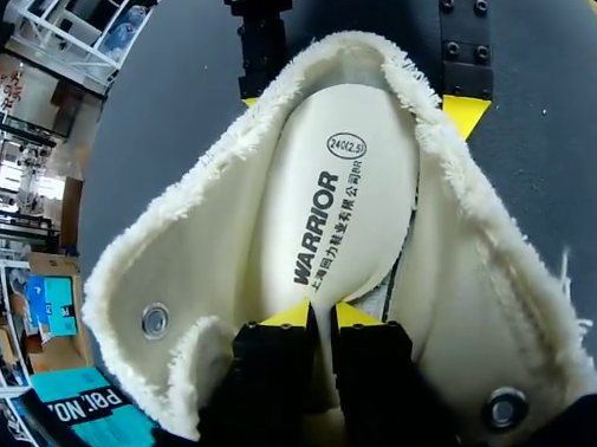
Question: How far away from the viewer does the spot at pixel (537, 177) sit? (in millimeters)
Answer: 82 mm

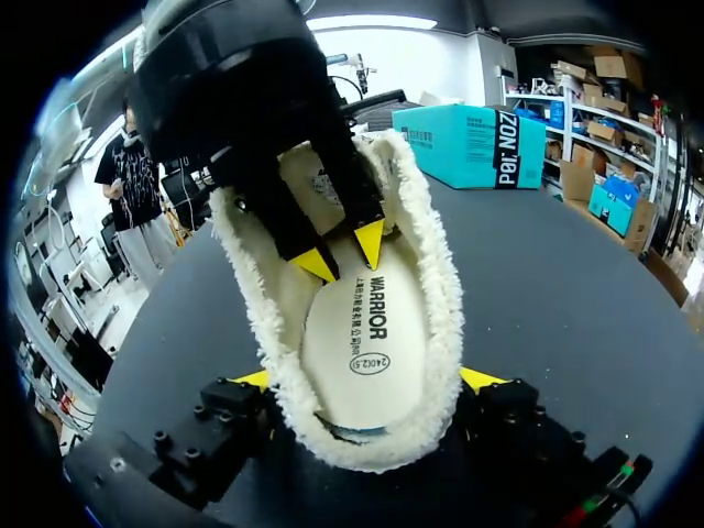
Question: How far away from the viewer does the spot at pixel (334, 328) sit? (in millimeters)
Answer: 110 mm

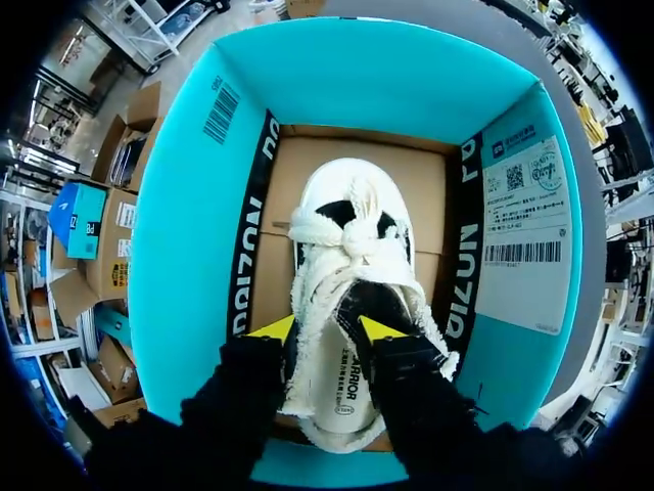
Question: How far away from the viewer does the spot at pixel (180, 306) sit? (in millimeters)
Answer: 101 mm

